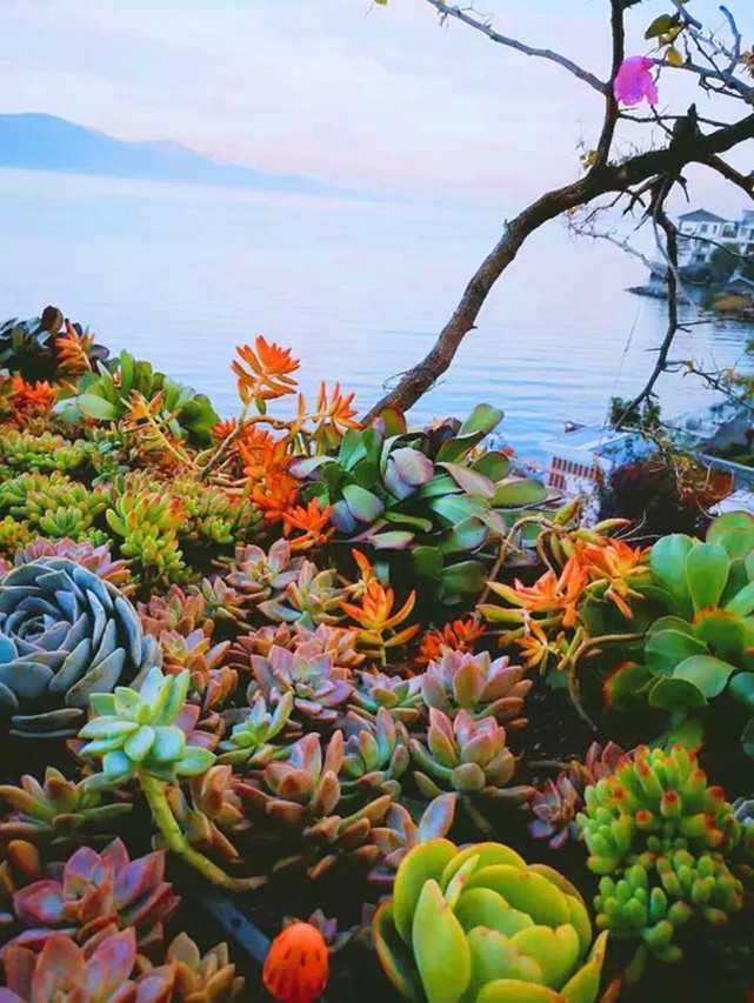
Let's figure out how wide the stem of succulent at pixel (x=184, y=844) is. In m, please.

0.008

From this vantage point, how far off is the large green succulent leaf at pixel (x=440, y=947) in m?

0.591

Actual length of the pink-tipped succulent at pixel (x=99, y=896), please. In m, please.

0.075

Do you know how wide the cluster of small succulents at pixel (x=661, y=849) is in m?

0.073

